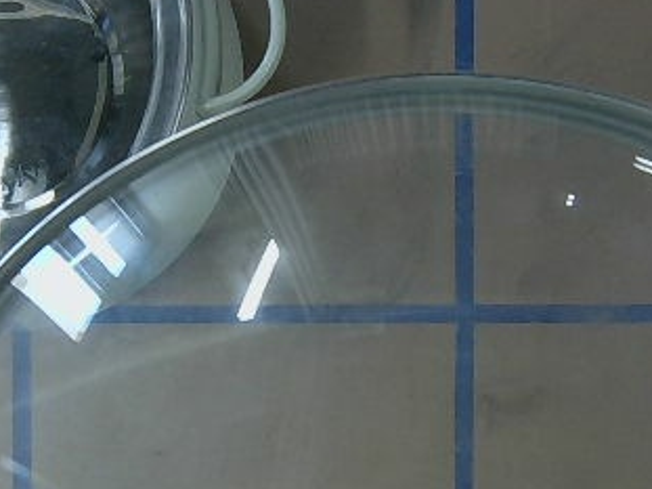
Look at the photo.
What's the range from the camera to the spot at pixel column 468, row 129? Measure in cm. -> 20.9
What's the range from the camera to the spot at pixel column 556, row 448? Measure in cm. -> 49.8
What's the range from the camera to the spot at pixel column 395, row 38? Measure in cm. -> 52.6
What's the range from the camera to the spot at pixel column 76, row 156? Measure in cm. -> 49.1
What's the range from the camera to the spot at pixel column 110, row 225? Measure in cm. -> 21.6
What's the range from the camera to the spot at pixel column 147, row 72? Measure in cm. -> 47.3
